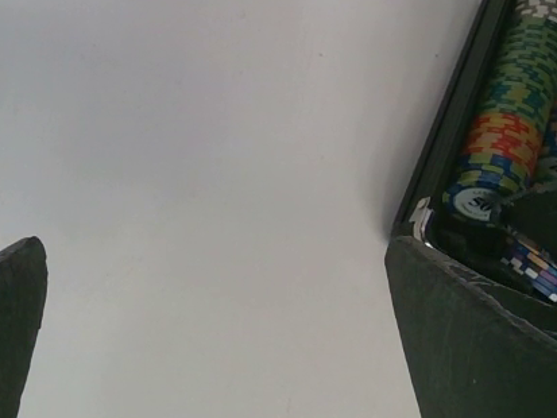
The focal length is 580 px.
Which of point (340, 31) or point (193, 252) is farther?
point (340, 31)

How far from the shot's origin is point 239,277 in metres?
0.275

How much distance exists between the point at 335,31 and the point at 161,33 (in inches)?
4.08

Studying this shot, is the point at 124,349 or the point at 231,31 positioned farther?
the point at 231,31

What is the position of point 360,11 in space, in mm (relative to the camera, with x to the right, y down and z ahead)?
(48, -117, 342)

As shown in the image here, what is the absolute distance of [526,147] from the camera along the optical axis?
30.8 cm

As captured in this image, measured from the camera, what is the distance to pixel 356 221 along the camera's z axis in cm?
31.1

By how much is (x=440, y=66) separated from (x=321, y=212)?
0.131 meters

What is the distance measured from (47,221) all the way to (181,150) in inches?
2.78

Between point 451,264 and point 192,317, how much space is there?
0.161 meters

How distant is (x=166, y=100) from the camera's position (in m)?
0.276

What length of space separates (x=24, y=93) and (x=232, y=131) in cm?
10.0

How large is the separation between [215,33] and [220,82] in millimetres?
28

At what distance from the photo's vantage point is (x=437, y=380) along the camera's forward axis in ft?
0.399

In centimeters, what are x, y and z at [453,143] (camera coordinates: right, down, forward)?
(8.9, -3.4, 30.6)

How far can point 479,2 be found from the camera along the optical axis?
389 millimetres

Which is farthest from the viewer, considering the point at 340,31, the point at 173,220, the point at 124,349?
the point at 340,31

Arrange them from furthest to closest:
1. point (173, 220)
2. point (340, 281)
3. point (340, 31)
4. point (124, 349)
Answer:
point (340, 31)
point (340, 281)
point (173, 220)
point (124, 349)

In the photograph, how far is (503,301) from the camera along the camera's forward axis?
0.104 metres

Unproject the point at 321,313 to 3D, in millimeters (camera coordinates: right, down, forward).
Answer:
(20, 51, 291)

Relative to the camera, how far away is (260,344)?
274 mm

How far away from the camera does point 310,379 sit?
0.924 ft
